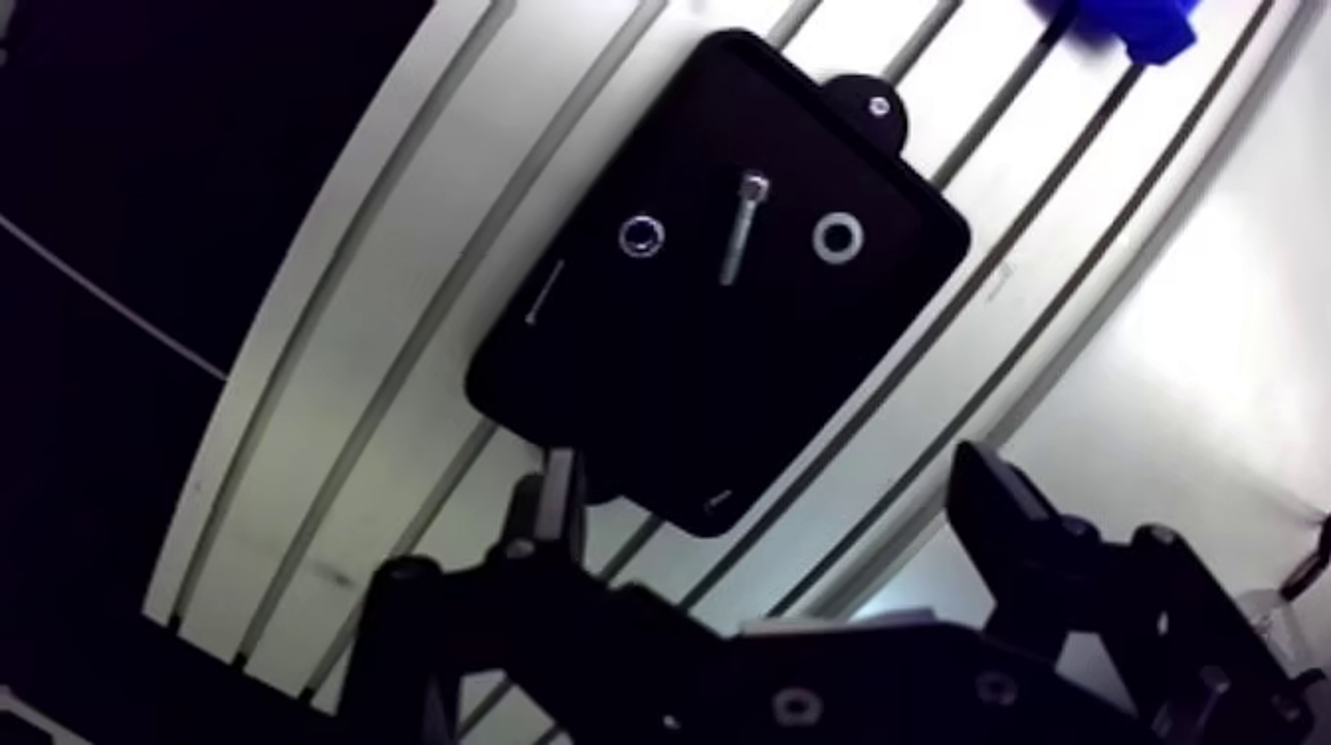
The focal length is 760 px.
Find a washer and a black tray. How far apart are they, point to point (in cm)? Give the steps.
Washer: pixel (838, 238), depth ≈ 32.4 cm
Black tray: pixel (654, 397), depth ≈ 34.8 cm
Gap in the image plane ≈ 10.7 cm
Depth gap = 34.8 - 32.4 = 2.4 cm
Straight-line distance = sqrt(gap in the image plane^2 + depth gap^2) = sqrt(10.7^2 + 2.4^2) = 11.0 cm
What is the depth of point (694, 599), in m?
0.419
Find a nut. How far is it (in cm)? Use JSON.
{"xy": [642, 238], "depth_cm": 31.7}
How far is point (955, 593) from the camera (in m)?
0.418
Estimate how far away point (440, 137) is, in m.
0.302
